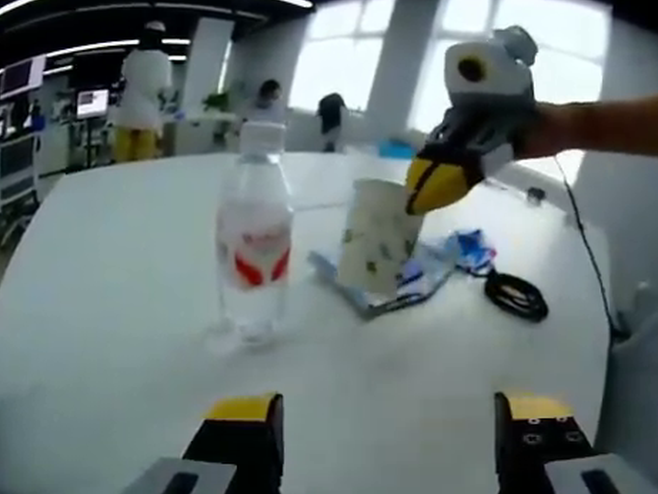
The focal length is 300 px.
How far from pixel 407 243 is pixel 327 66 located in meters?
4.194

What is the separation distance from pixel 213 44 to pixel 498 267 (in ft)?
19.490

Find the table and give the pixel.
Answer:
(109, 344)

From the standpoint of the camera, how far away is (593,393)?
0.688ft

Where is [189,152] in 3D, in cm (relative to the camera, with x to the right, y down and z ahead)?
(-146.4, -97.4, 278.1)

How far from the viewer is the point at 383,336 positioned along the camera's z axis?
0.939 feet

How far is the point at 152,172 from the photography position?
721 millimetres

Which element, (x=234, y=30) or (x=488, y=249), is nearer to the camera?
(x=488, y=249)

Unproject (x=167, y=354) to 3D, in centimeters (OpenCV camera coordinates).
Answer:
(-14.2, 8.7, 22.2)

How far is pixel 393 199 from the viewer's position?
0.212 m

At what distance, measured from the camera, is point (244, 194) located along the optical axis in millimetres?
198

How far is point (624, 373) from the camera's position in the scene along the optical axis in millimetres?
221

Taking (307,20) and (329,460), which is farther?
(307,20)

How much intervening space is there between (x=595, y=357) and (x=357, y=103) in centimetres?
360.0

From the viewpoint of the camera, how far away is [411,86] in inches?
109.01

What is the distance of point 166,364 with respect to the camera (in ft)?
0.696

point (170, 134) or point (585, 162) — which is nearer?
point (585, 162)

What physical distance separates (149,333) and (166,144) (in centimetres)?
343.7
